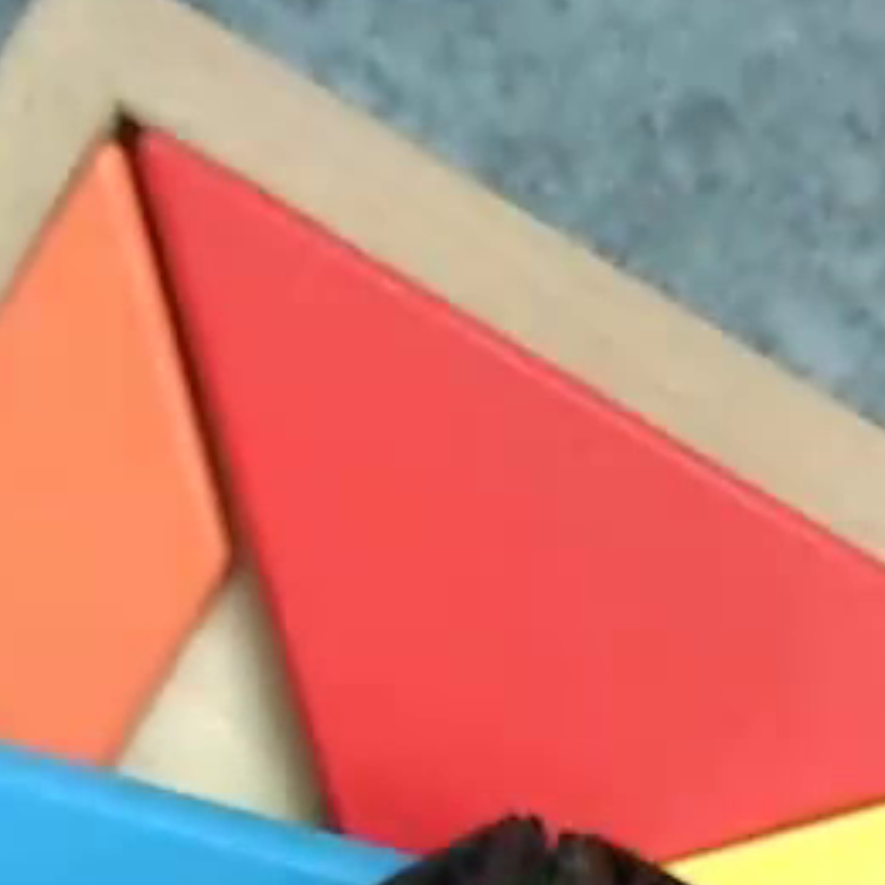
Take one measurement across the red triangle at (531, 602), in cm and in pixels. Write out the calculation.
Real size ≈ 4.1 cm
Edges: (387, 844), (639, 423)
Apparent size = √((639 − 387)² + (844 − 423)²) = 491 px
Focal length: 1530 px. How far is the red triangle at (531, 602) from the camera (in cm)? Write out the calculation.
Distance from the camera = focal length × real size / apparent size = 1530 × 4.1 / 491 = 12.8 cm
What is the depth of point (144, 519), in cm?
12.5
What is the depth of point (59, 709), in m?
0.125
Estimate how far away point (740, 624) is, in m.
0.130
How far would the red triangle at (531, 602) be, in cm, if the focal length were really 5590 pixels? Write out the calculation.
Distance from the camera = focal length × real size / apparent size = 5590 × 4.1 / 491 = 46.7 cm
